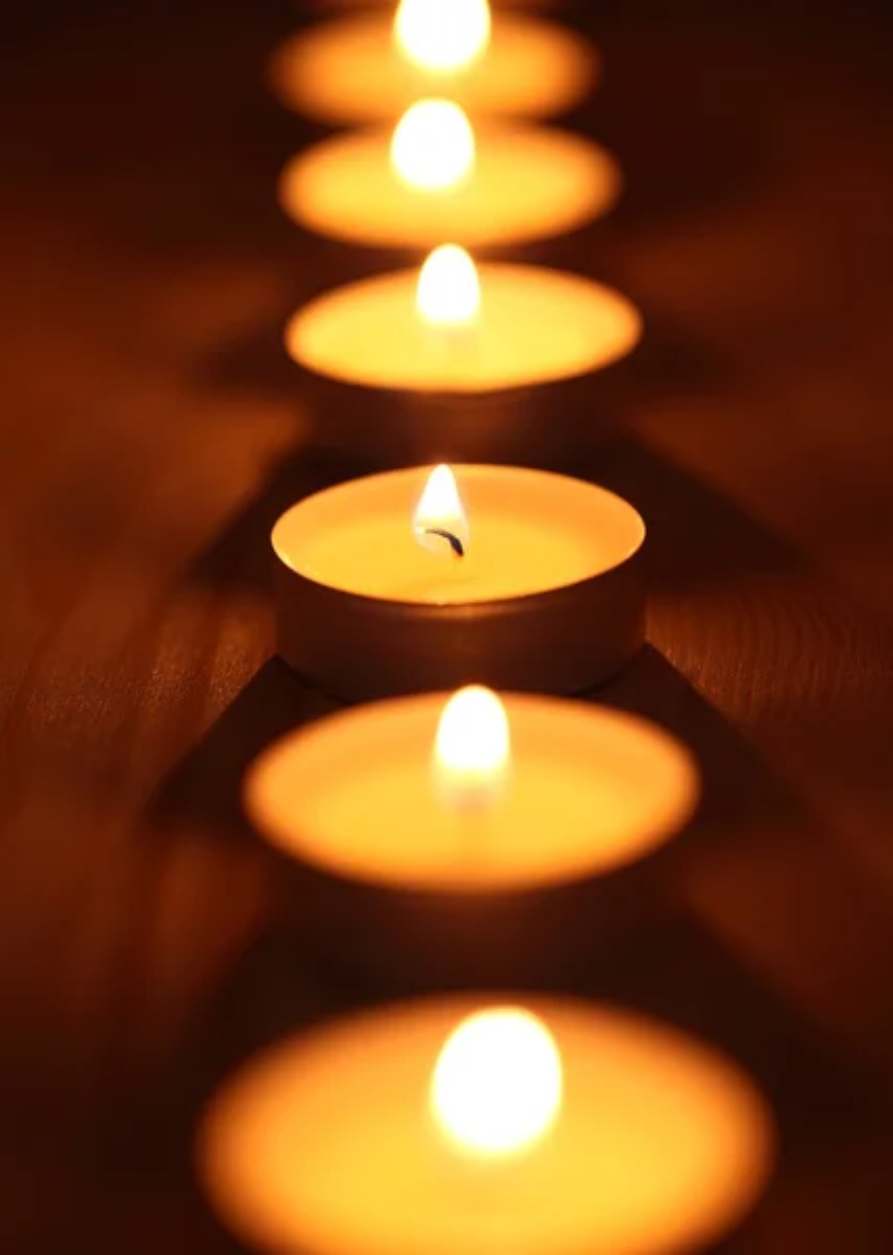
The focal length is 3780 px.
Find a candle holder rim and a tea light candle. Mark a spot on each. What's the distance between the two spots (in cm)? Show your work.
Candle holder rim: pixel (463, 605), depth ≈ 35.6 cm
Tea light candle: pixel (486, 1134), depth ≈ 28.0 cm
Offset in the image plane ≈ 4.0 cm
Depth offset = 35.6 - 28.0 = 7.6 cm
Straight-line distance = sqrt(offset in the image plane^2 + depth offset^2) = sqrt(4.0^2 + 7.6^2) = 8.6 cm
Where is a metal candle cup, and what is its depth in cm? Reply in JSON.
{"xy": [448, 603], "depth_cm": 35.7}
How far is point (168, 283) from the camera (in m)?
0.492
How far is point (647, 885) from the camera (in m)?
0.314
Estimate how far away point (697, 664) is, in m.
0.378
